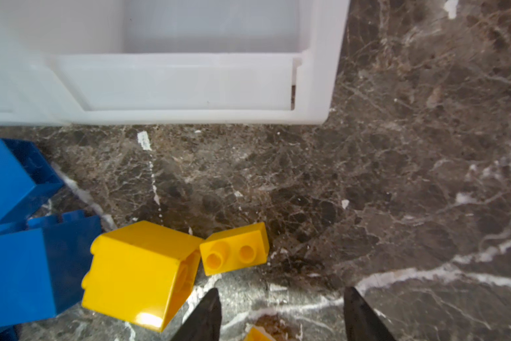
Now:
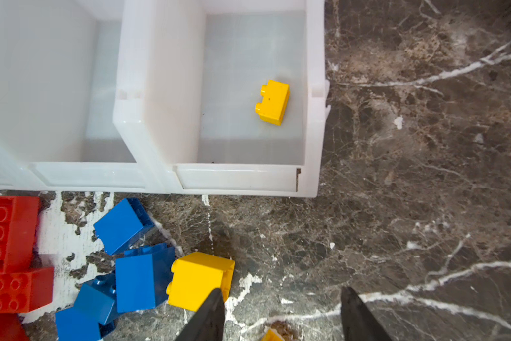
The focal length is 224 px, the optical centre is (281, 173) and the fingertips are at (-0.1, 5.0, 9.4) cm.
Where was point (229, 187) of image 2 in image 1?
[171, 105]
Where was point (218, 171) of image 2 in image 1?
[143, 68]
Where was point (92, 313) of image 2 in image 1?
out of view
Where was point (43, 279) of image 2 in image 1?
out of view
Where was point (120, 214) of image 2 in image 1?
out of view
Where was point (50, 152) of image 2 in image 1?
out of view
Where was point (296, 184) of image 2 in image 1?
[292, 94]
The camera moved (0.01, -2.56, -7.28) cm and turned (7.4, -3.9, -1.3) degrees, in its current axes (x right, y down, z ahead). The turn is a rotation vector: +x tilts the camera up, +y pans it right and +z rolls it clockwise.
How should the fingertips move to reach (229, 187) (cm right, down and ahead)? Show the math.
Same point in image 1: (171, 105)
Lens distortion: small
With the camera's turn undone = (171, 105) rotated by (-7.4, 3.9, 1.3) degrees = (193, 135)
Shift in y = 135 - 187 = -52 px
Pixels from centre = 135 - 173 = -38 px
Depth = (focal length * move down - pixels from centre * move ahead) / shift = (224 * (-2.56) - (-38) * (-7.28)) / (-52) = (-573.44 - 276.64) / (-52) = -850.08 / (-52) = 16.3 cm
Right of the camera = (x - centre x) * depth / focal length = (229 - 281) * 16.3 / 224 = -3.8 cm
Down from the camera = (y - centre y) * depth / focal length = (187 - 173) * 16.3 / 224 = 1.0 cm
From the fingertips = (right, down, depth) - fingertips = (-3.8, 1.0, 16.3) - (-0.1, 5.0, 9.4) = (-3.7, -4.0, 6.9) cm
Between the fingers? no
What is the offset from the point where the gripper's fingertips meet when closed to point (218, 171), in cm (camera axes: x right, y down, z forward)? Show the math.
Same point in image 1: (143, 68)
Lens distortion: small
With the camera's turn undone = (143, 68) rotated by (-7.4, 3.9, 1.3) degrees = (171, 102)
Shift in y = 102 - 171 = -69 px
Pixels from centre = 102 - 173 = -71 px
Depth = (focal length * move down - pixels from centre * move ahead) / shift = (224 * (-2.56) - (-71) * (-7.28)) / (-69) = (-573.44 - 516.88) / (-69) = -1090.32 / (-69) = 15.8 cm
Right of the camera = (x - centre x) * depth / focal length = (218 - 281) * 15.8 / 224 = -4.4 cm
Down from the camera = (y - centre y) * depth / focal length = (171 - 173) * 15.8 / 224 = -0.1 cm
From the fingertips = (right, down, depth) - fingertips = (-4.4, -0.1, 15.8) - (-0.1, 5.0, 9.4) = (-4.3, -5.1, 6.4) cm
Between the fingers? no
